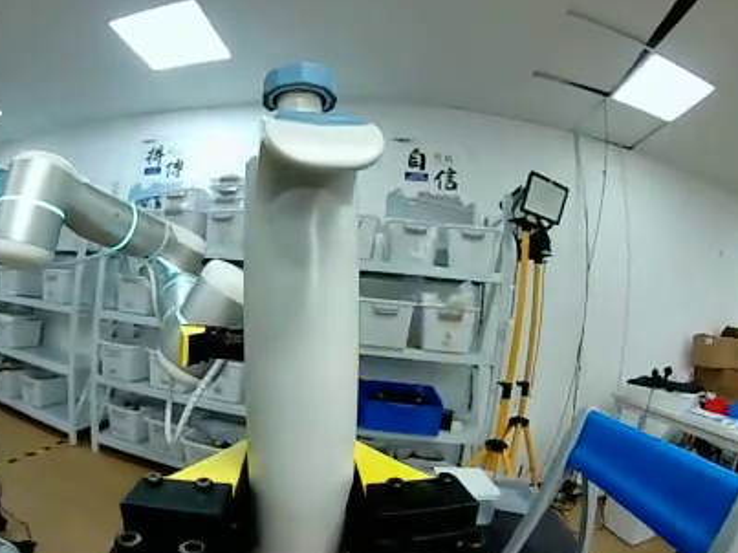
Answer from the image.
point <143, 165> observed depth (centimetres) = 259.3
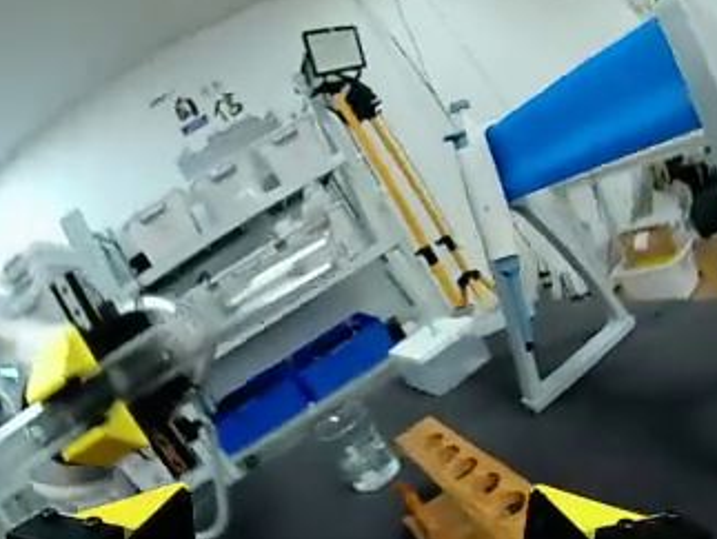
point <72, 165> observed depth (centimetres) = 226.6
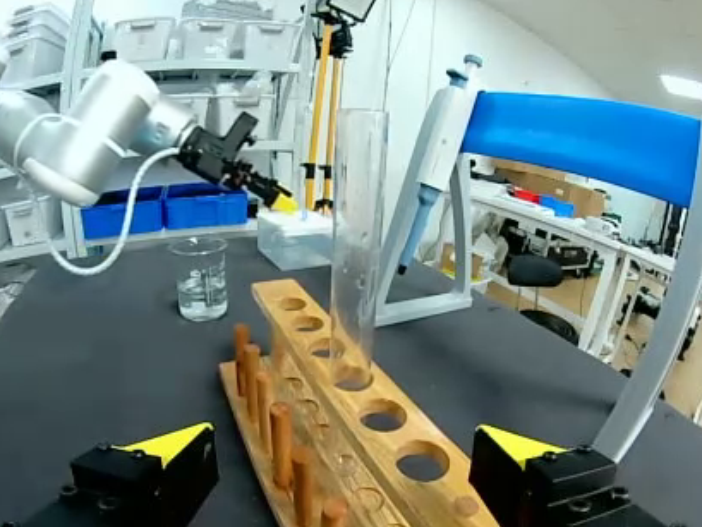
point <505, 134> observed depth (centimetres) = 28.4
